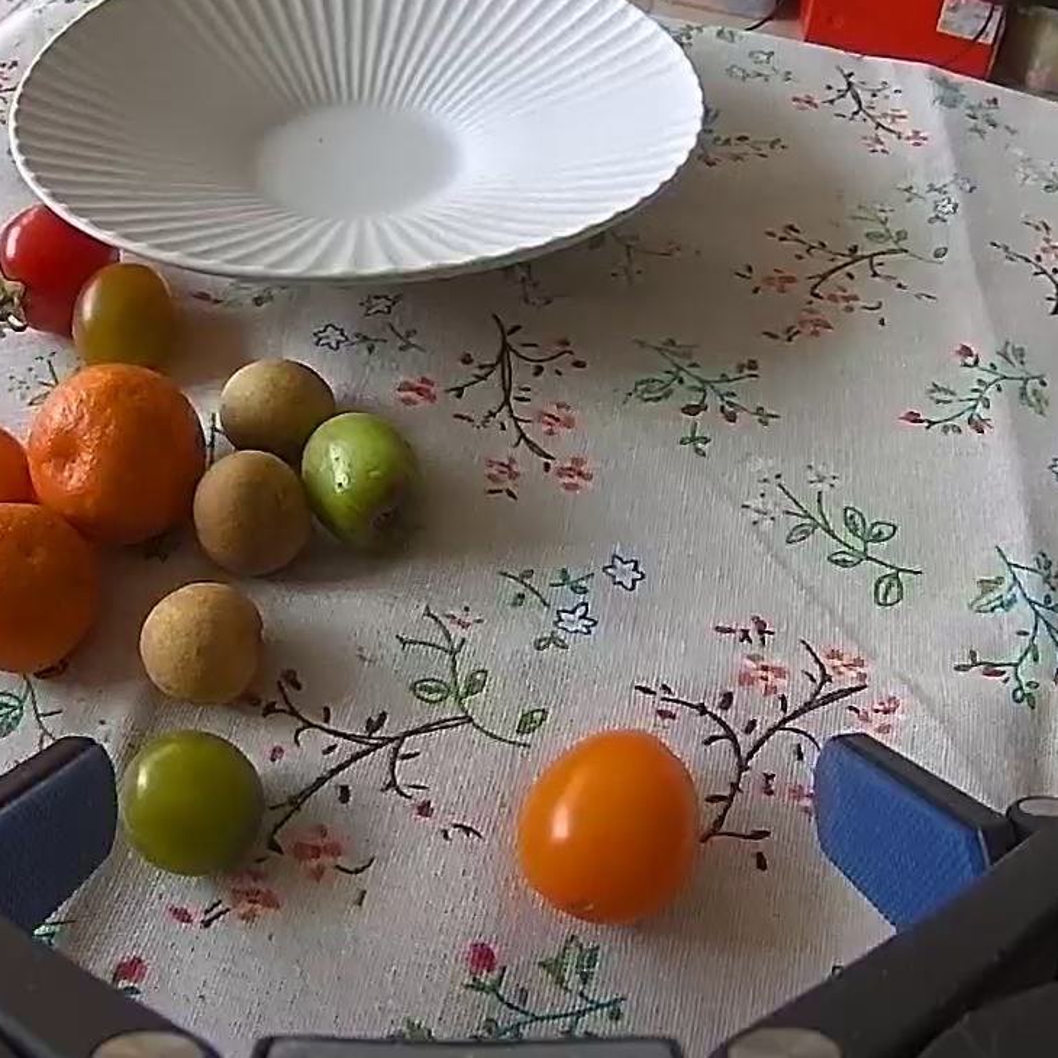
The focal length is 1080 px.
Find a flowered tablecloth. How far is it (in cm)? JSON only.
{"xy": [981, 452], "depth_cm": 25.7}
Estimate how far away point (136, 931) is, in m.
0.185
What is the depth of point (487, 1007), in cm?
17.4
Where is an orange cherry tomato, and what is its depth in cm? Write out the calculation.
Position in the image: (607, 825)
Edge pixels: (516, 827), (699, 827)
Size in the image = 699 − 516 = 183 px
Real size ≈ 3.1 cm
Depth = focal length × real size / size in the image = 1080 × 3.1 / 183 = 18.3 cm
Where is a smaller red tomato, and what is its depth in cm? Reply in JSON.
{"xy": [50, 267], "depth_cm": 26.7}
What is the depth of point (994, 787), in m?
0.196
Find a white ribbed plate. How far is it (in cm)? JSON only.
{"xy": [184, 90], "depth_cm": 32.8}
